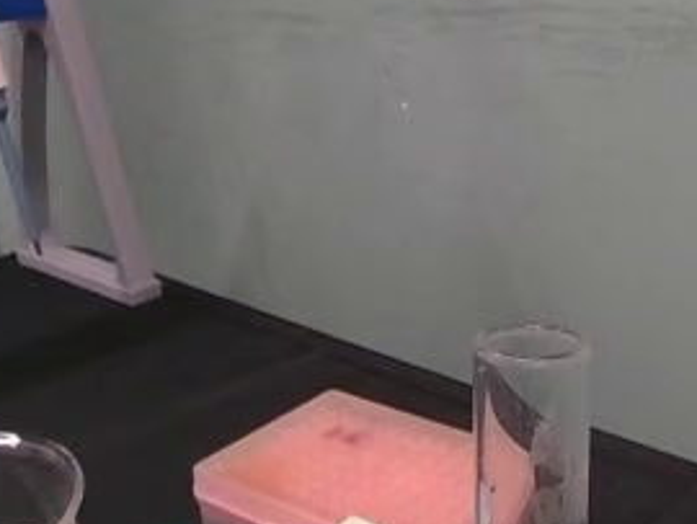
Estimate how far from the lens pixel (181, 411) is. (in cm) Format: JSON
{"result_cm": 59.2}

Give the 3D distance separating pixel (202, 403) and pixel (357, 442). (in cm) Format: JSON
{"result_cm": 18.9}

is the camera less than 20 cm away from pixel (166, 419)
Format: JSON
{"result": false}

